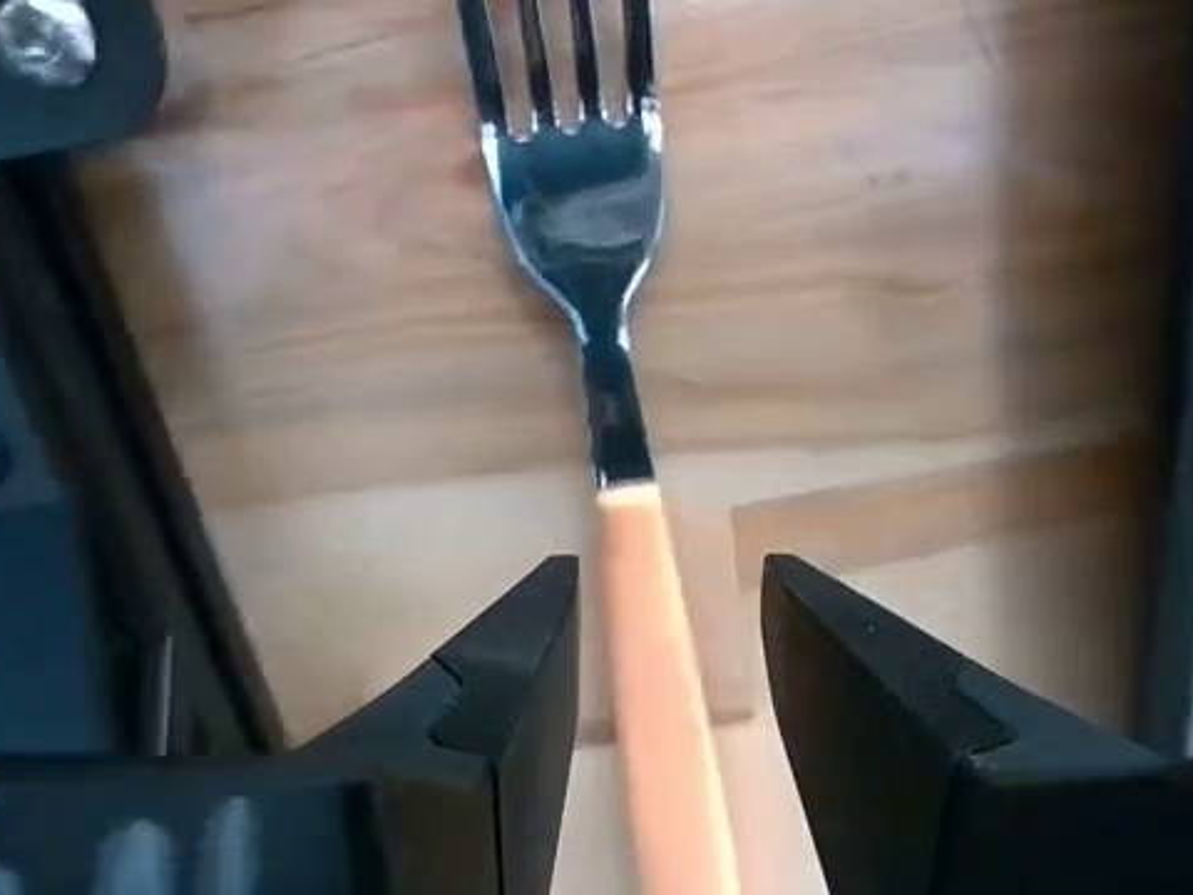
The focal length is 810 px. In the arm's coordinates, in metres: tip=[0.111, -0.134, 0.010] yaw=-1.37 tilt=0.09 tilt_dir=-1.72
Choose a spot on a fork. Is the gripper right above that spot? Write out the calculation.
Fork: pixel (615, 423)
Where the gripper would land: (657, 519)
Error right in the picture ≈ -0.007 m
Error up in the picture ≈ 0.016 m
Picture right, in the arm's axes = (cos(yaw), sin(yaw)) = (cos(-1.37), sin(-1.37)) = (0.199, -0.980)
Picture up, in the arm's axes = (-sin(yaw), cos(yaw)) = (0.980, 0.199)
Move = error right × picture right + error up × picture up = -0.007 × (0.199, -0.980) + 0.016 × (0.980, 0.199) = (0.014, 0.010) m
Goal = tip + move = (0.111, -0.134) + (0.014, 0.010) = (0.125, -0.124) m
Length of the move = √(0.014² + 0.010²) = 0.017 m
Lined up (within 0.02 m)? 0.017 < 0.02, so yes
